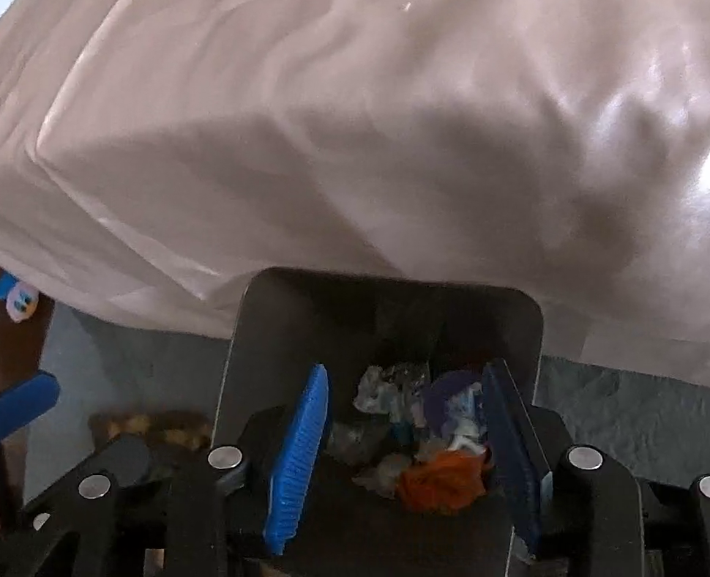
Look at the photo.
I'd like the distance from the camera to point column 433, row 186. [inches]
Maybe 5.9 inches.
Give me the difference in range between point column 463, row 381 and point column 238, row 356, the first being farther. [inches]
It's 4.9 inches deeper.
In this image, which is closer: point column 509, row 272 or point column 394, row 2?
Point column 394, row 2 is in front.
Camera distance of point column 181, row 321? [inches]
That's 16.1 inches.
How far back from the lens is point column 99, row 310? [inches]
Around 17.3 inches.
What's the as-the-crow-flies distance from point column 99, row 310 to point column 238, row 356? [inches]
Around 10.1 inches.
